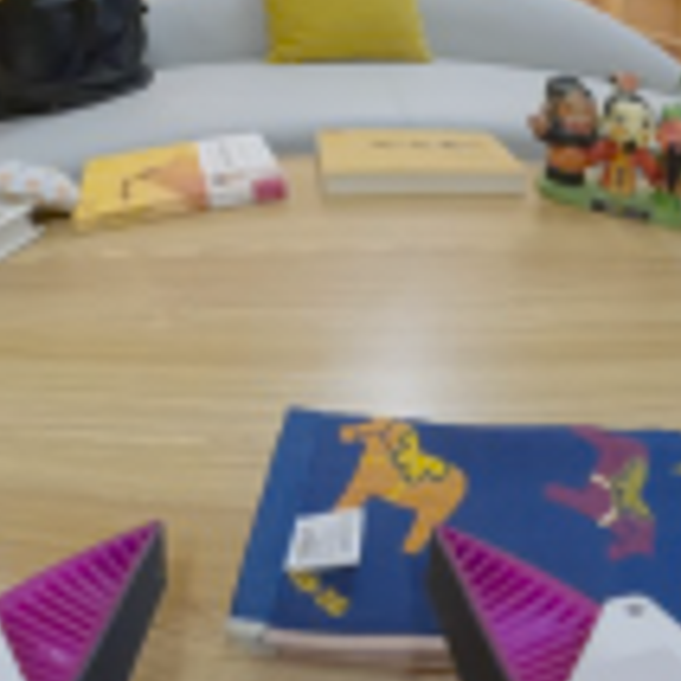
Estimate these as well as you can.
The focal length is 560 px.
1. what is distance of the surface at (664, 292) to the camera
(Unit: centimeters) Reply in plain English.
40.7 cm from the camera.
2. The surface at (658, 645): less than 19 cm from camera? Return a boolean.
true
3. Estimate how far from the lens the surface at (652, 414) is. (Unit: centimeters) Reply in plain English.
Somewhere near 30.5 cm.
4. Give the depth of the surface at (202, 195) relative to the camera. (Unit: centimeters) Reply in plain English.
49.2 cm.
